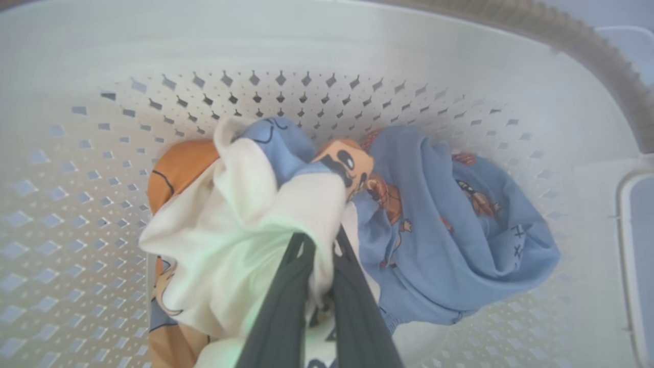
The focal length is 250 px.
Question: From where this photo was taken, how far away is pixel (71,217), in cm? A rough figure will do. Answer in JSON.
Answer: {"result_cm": 11}

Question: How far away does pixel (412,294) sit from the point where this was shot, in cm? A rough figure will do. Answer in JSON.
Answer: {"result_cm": 12}

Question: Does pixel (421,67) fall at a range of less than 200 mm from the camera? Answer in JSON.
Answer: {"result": true}

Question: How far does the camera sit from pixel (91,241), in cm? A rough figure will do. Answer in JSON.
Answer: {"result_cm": 12}

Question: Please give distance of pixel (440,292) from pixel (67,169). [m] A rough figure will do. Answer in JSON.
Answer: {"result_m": 0.17}

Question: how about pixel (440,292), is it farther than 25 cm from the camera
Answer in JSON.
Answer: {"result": false}

